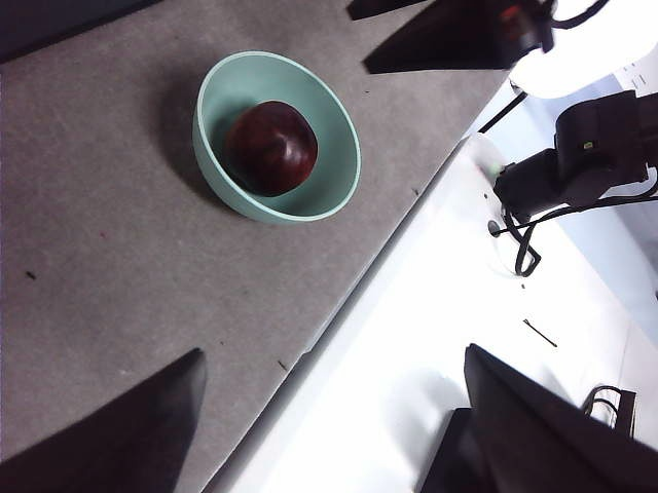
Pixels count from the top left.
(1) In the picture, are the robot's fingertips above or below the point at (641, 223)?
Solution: Below.
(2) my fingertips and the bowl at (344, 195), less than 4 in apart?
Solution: No.
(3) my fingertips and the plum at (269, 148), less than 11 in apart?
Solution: Yes.
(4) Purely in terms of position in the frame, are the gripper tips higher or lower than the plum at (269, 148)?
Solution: Lower.
